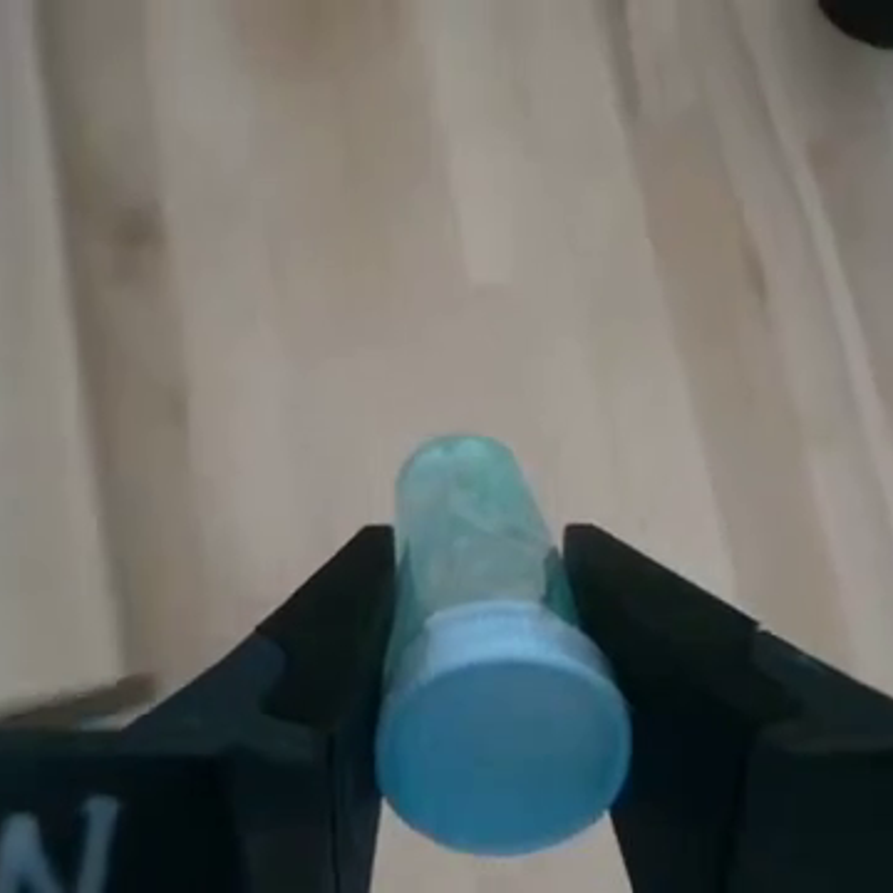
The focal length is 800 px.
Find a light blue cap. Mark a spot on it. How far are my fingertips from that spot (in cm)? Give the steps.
Where the fingertips would meet: pixel (476, 578), depth ≈ 10.9 cm
Light blue cap: pixel (502, 723), depth ≈ 7.3 cm
Ahead = object depth − fingertip depth = 7.3 − 10.9 = -3.6 cm
Right of the fingertips ≈ -0.1 cm
Down from the fingertips ≈ 0.7 cm
Distance = √(ahead² + right² + down²) = √((-3.6)² + (-0.1)² + 0.7²) = 3.7 cm
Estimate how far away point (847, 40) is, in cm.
44.3
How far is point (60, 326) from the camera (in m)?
0.331
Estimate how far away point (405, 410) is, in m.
0.377
